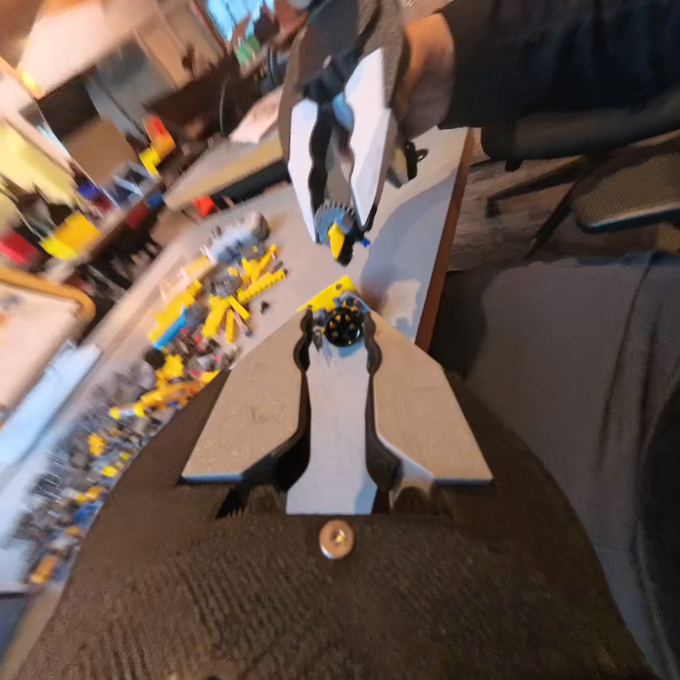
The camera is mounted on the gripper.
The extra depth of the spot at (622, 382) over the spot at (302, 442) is 137 mm.
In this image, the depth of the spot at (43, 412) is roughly 507 mm.
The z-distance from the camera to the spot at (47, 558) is 272 mm.
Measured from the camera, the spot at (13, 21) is 3816 mm away.
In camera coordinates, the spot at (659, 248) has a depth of 807 mm.
